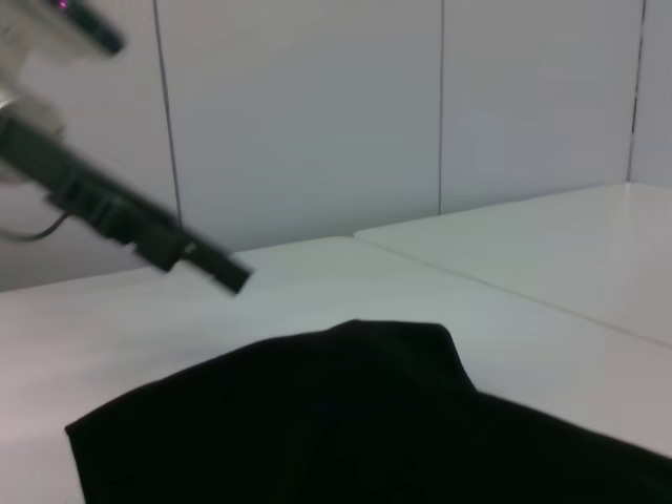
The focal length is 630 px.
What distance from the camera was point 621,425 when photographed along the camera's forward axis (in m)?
0.374

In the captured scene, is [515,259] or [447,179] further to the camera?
[447,179]

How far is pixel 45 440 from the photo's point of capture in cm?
38.5

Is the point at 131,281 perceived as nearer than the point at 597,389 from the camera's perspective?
No

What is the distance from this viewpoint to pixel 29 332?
0.555 meters

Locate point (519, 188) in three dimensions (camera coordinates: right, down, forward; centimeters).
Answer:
(28.6, -10.6, 103.2)

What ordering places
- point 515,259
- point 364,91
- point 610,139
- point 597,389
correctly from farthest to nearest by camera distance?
point 610,139 > point 364,91 > point 515,259 > point 597,389

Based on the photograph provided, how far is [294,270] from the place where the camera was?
707mm

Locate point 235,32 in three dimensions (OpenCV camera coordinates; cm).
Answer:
(-12.9, -26.9, 77.7)

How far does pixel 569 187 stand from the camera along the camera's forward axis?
1078 mm

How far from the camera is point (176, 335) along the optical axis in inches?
21.06

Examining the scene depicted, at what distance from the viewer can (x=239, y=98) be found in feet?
2.620

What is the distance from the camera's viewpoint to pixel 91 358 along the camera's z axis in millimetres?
498

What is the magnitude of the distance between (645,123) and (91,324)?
0.934 m

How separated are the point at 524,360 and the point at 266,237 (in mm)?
470

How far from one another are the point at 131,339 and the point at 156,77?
357mm

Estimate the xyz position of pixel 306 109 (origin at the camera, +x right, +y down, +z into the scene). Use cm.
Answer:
(-4.7, -19.0, 84.0)

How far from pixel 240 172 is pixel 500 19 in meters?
0.448

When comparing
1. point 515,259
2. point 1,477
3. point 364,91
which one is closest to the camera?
point 1,477

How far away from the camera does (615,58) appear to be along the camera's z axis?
1050 mm

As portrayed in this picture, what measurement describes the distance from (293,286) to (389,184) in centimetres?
32.4

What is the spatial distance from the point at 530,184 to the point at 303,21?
46.0 centimetres
